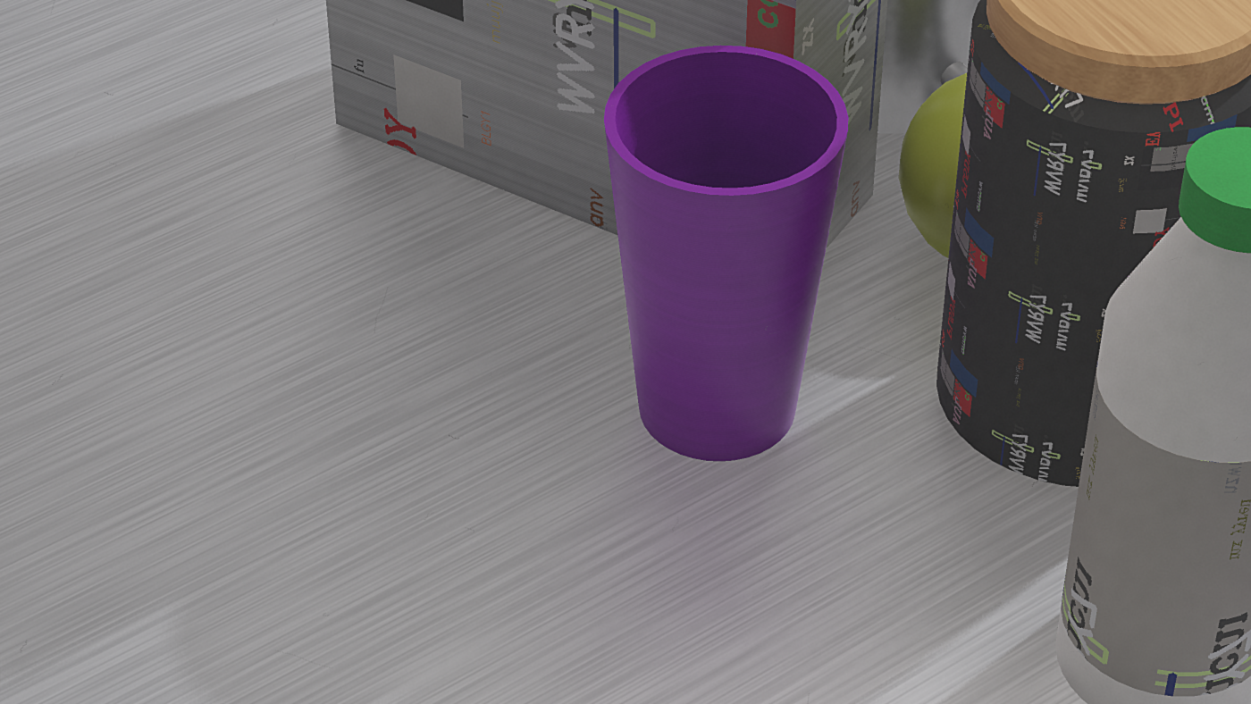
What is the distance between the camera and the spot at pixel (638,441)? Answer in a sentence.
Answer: Judging by eye, the spot at pixel (638,441) is 834 mm from the camera.
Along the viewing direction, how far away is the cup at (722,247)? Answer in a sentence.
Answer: Along the camera's viewing axis, the cup at (722,247) is 764 mm out.
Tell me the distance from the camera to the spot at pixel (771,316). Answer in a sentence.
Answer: The spot at pixel (771,316) sits 788 mm from the camera.
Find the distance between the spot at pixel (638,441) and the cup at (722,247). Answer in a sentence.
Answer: A string stretched from the spot at pixel (638,441) to the cup at (722,247) would measure 91 mm.
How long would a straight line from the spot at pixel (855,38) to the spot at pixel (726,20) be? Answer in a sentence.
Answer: The 3D distance between the spot at pixel (855,38) and the spot at pixel (726,20) comes to 50 mm.
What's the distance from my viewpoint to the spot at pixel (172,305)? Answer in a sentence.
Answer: The distance from the camera to the spot at pixel (172,305) comes out to 878 mm.
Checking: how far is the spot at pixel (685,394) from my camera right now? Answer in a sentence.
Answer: The spot at pixel (685,394) is at a depth of 810 mm.
